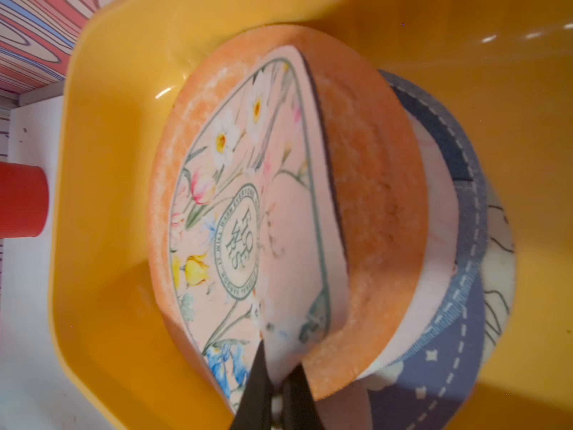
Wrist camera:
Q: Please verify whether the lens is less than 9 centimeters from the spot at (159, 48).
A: no
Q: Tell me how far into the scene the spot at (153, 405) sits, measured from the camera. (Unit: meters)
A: 0.154 meters
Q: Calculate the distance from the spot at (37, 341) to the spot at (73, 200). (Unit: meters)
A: 0.343 meters
